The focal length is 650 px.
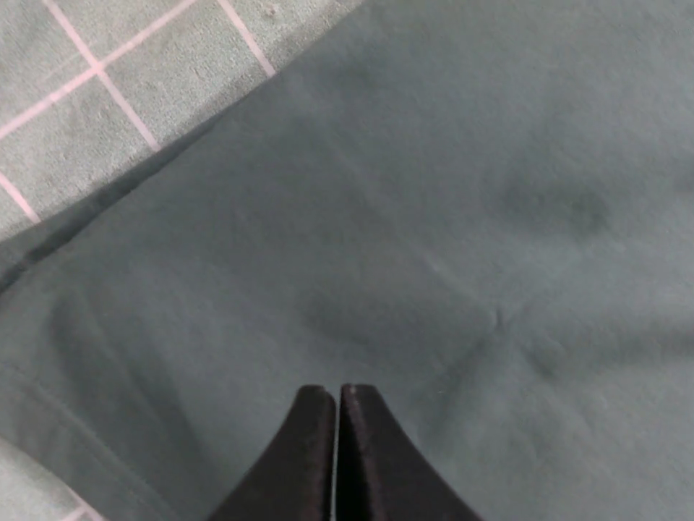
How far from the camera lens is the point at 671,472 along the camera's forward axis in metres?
0.254

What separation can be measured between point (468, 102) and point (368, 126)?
3.7 cm

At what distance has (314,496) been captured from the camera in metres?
0.078

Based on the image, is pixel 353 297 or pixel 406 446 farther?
pixel 353 297

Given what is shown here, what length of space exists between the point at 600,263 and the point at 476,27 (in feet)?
0.315

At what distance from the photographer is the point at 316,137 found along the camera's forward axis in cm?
22.7

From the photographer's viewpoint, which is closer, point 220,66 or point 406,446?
point 406,446

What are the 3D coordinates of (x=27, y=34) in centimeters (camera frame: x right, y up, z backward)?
(-10.8, 7.6, -21.9)

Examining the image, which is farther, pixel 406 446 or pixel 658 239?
pixel 658 239

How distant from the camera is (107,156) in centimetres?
22.3

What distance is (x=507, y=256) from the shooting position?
0.778 ft

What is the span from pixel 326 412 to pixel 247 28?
16.8 cm

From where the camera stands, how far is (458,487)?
9.62 inches

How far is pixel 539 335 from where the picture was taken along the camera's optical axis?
0.790 ft

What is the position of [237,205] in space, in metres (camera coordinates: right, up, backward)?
(-0.038, 0.019, -0.223)

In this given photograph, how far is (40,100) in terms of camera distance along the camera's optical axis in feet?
0.721

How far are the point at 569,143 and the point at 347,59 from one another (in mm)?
85

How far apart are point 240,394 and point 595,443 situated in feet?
0.437

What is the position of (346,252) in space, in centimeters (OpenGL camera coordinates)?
(0.0, 0.3, -23.1)

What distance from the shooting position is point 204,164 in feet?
0.726
